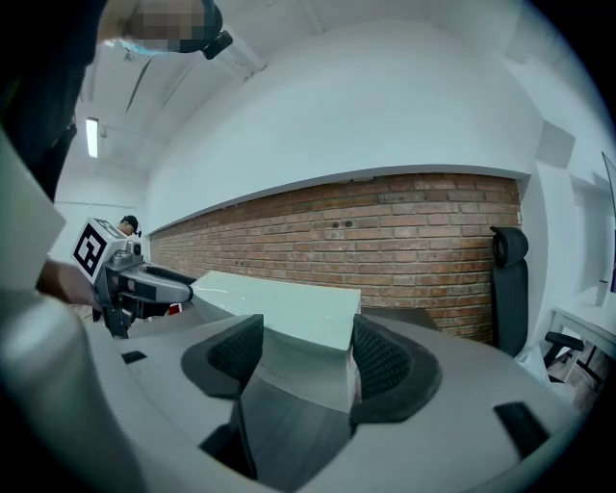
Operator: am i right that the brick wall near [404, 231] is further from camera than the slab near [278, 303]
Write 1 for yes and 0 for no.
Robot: 1
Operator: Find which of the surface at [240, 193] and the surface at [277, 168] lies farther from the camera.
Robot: the surface at [240, 193]
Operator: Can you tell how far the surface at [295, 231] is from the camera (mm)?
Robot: approx. 880 millimeters
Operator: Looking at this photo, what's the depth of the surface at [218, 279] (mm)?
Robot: approx. 149 millimeters
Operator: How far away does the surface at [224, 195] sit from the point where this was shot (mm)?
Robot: approx. 959 millimeters
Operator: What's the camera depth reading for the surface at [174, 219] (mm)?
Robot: approx. 1404 millimeters
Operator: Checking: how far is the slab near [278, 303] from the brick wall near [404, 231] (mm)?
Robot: approx. 738 millimeters
